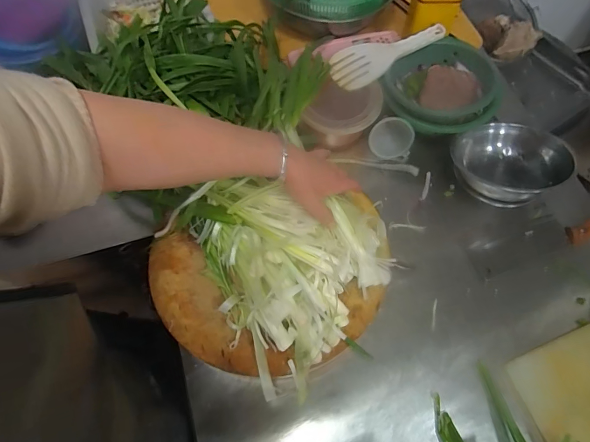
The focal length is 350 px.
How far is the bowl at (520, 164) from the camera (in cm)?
63.9
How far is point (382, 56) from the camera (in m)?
0.678
